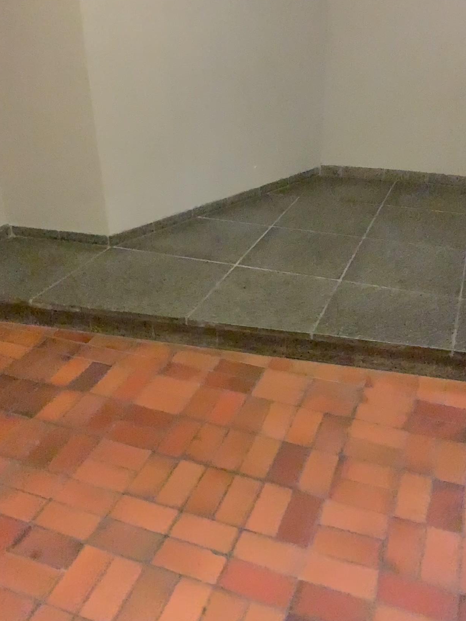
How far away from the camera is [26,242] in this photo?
3.38 m

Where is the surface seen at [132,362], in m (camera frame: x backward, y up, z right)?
(-2.62, -0.22, -0.43)

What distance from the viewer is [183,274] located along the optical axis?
3.04m

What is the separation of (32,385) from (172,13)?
2.03 m

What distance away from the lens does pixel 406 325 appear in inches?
101

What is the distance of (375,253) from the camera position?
3218 mm

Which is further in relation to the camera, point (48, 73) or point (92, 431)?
point (48, 73)

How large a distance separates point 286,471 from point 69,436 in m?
0.79

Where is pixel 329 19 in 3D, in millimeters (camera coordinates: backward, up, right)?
(-3967, 1942, 642)

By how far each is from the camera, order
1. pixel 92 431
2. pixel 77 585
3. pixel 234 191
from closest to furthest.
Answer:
pixel 77 585 → pixel 92 431 → pixel 234 191

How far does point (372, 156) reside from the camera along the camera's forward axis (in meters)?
4.33

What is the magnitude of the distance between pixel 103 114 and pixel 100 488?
1.92 m

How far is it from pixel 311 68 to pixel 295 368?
242cm

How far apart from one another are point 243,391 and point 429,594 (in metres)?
1.03

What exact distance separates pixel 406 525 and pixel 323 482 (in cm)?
29

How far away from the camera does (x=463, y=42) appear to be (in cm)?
375

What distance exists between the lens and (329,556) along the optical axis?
174 centimetres

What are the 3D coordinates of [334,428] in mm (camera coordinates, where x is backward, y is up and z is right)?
(-2227, -429, 372)

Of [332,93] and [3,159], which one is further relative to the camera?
[332,93]

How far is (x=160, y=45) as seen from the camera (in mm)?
3143

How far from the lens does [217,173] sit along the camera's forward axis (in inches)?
148

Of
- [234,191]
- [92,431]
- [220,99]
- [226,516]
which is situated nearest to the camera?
[226,516]

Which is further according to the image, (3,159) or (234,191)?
(234,191)
